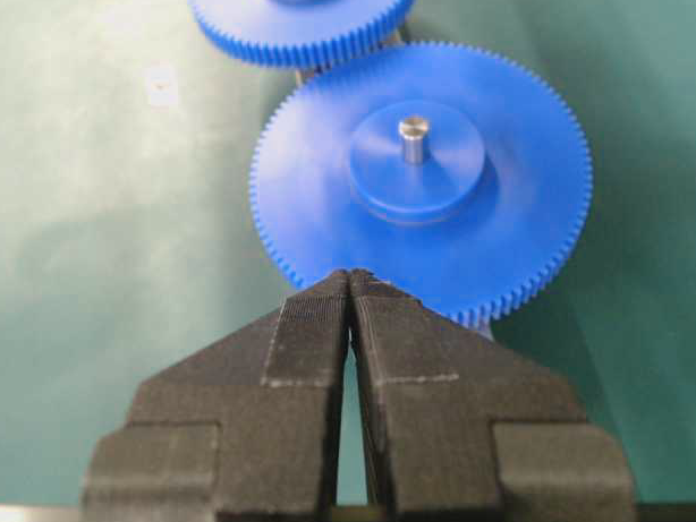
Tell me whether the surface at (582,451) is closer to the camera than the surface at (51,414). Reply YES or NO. YES
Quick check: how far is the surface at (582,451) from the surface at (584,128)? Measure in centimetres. 33 centimetres
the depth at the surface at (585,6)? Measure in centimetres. 43 centimetres
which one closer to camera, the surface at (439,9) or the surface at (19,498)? the surface at (19,498)
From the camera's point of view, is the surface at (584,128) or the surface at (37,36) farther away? the surface at (37,36)
